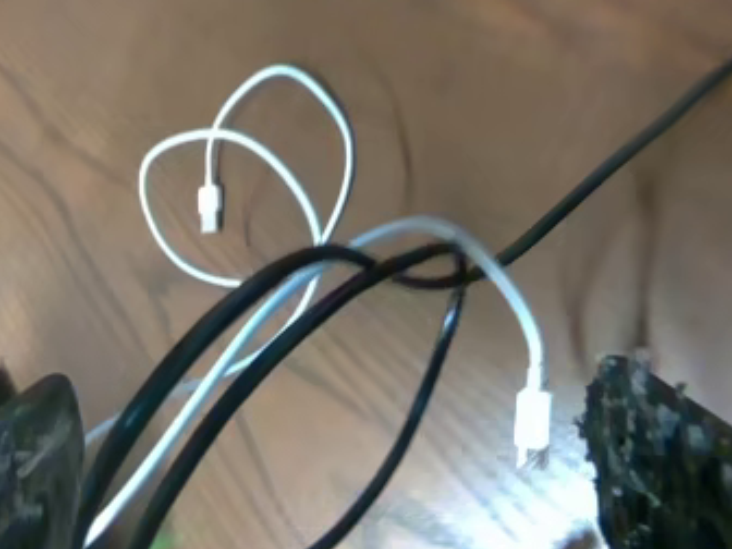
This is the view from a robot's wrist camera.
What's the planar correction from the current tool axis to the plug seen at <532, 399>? Right: 8.1cm, down: 11.4cm.
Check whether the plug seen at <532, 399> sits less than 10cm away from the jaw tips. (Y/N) N.
